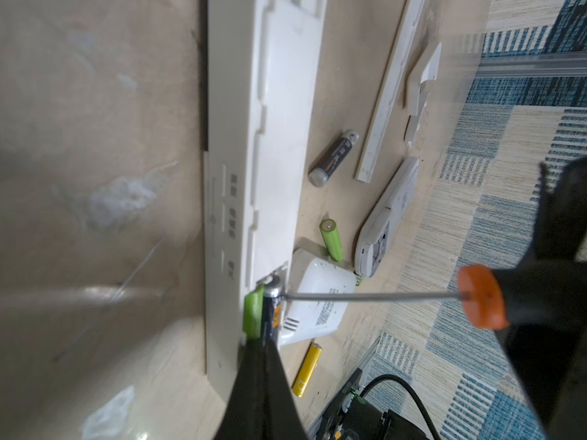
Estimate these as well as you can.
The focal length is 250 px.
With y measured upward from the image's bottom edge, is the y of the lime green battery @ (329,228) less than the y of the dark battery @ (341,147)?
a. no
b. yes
b
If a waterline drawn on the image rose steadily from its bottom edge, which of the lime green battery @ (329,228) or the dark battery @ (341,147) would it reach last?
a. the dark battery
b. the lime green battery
a
